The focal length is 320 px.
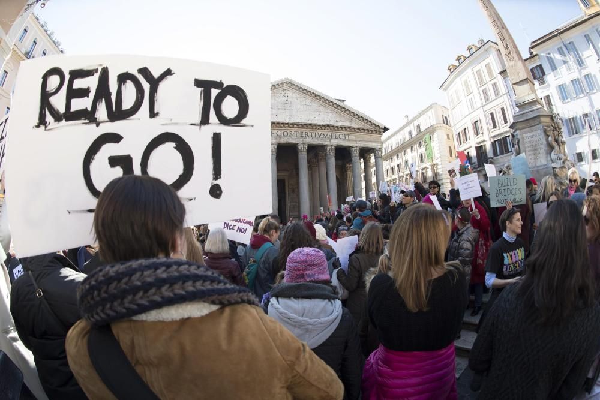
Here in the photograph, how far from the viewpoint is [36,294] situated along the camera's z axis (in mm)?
1722

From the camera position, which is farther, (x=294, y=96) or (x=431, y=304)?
(x=294, y=96)

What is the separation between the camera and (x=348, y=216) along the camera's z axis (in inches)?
362

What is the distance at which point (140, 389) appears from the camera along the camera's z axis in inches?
33.8

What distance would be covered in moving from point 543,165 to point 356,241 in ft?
24.4

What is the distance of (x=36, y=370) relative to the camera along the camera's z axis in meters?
2.11

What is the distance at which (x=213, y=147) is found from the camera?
72.9 inches

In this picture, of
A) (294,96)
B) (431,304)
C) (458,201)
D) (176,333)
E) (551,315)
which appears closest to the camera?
(176,333)

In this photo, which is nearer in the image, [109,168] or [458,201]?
[109,168]

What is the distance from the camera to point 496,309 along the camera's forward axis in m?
1.84

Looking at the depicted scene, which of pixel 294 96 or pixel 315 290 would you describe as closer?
pixel 315 290

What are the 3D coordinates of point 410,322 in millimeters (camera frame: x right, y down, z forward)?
(640, 711, 1866)

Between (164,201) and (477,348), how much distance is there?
1.94m

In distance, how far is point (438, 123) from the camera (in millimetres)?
48250

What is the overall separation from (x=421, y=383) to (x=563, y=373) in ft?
2.34

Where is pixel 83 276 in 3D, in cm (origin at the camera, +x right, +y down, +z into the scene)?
(-122, 43, 182)

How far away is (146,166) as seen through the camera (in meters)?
1.71

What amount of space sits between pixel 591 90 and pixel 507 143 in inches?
295

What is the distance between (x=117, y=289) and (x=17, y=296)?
1482 millimetres

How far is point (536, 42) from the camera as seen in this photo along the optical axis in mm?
31172

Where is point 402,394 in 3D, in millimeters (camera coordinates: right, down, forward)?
(602, 1137, 1888)

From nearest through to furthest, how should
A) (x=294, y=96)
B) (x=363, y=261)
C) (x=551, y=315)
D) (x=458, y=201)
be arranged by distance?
(x=551, y=315) → (x=363, y=261) → (x=458, y=201) → (x=294, y=96)

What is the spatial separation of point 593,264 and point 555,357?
1364 mm
